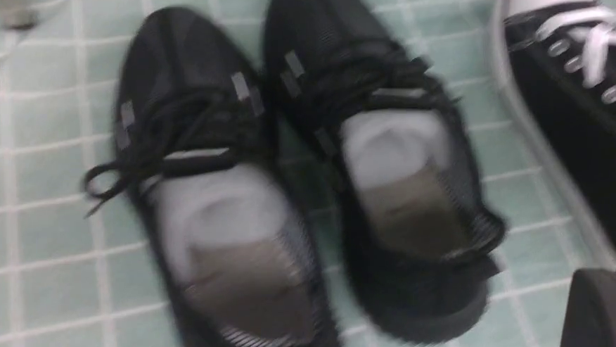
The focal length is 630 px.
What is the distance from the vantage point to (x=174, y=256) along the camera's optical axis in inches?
12.71

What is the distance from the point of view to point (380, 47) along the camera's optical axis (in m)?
0.383

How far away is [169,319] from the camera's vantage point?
14.98 inches

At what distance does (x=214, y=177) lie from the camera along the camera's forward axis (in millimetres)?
326

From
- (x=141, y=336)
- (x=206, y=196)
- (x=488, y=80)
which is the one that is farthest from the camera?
(x=488, y=80)

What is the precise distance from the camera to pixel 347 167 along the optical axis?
0.341 meters

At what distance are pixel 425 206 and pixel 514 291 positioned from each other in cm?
7.8

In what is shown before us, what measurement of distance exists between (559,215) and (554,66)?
0.099m

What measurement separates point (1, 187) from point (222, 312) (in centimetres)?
18.5

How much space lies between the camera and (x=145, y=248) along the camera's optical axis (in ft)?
1.311

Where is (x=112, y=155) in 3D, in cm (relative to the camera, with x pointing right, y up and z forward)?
(-12.6, 1.2, 42.6)

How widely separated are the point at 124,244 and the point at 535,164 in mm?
275

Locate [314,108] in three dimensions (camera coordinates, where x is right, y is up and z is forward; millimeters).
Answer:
(4, 39, 374)

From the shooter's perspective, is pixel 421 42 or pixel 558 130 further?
pixel 421 42

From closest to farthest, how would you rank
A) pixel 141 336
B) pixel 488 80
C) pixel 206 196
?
pixel 206 196, pixel 141 336, pixel 488 80

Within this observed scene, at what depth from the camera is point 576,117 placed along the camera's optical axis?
386mm

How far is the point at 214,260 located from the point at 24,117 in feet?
0.572

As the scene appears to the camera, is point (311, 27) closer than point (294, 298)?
No

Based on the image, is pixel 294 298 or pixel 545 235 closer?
pixel 294 298

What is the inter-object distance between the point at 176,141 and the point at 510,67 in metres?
0.238

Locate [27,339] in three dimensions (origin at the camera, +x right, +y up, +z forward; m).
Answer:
(-0.156, -0.093, 0.375)

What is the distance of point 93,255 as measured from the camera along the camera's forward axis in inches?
15.63

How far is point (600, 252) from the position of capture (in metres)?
0.384
